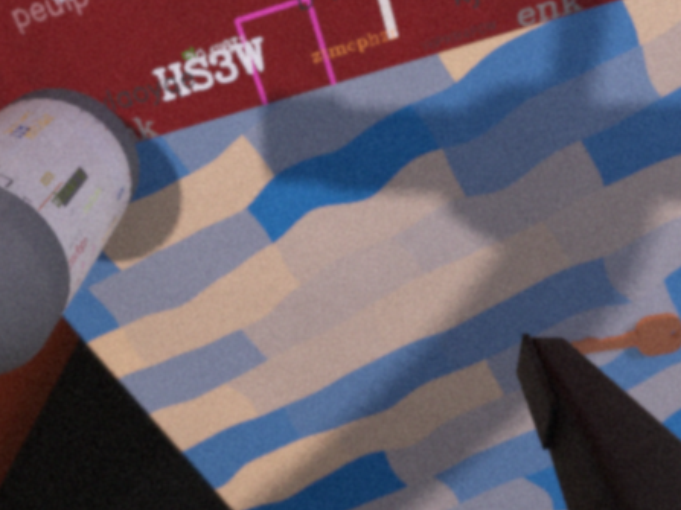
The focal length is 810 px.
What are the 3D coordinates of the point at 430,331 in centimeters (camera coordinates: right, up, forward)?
(4.0, -3.4, 36.5)

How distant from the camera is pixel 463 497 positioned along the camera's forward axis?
1.345ft

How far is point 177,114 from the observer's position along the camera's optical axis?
0.319 m

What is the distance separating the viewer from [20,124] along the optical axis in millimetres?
275

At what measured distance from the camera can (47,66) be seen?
0.310 metres

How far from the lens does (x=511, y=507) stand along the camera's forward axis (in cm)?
41.3

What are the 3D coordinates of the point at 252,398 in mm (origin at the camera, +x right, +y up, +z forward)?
(-42, -68, 384)

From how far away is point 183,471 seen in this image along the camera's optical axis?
1.020 metres

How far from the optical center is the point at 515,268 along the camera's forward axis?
0.349 metres

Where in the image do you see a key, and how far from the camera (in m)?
[643, 337], 0.360 m

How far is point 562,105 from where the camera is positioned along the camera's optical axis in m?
0.316
